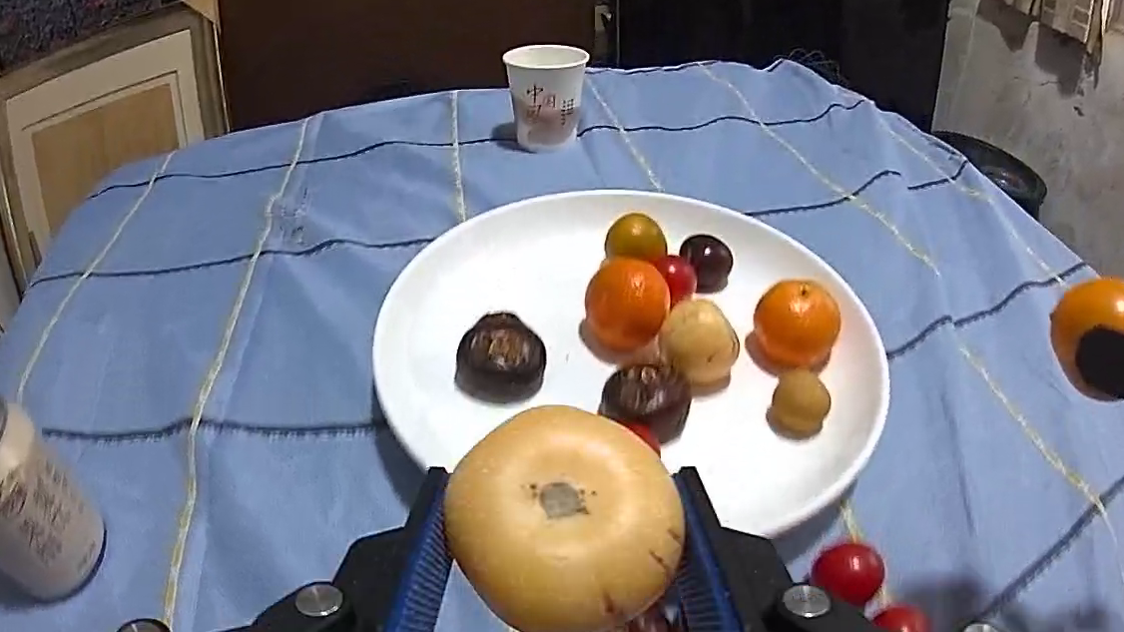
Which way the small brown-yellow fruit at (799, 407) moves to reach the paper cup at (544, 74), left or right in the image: left.
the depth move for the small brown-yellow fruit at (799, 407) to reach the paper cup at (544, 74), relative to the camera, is farther
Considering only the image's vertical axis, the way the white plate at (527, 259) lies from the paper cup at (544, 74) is down.
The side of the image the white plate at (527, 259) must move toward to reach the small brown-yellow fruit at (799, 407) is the right.
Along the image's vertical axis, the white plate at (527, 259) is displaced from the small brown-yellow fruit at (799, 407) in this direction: up.
